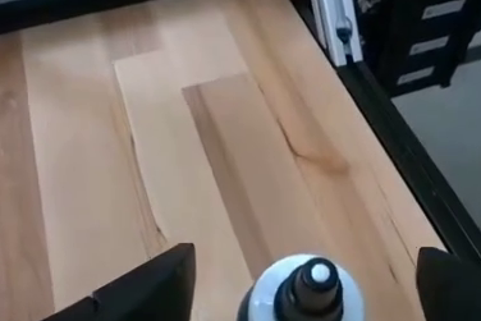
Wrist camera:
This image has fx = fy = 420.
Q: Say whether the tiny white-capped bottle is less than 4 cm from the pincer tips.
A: Yep
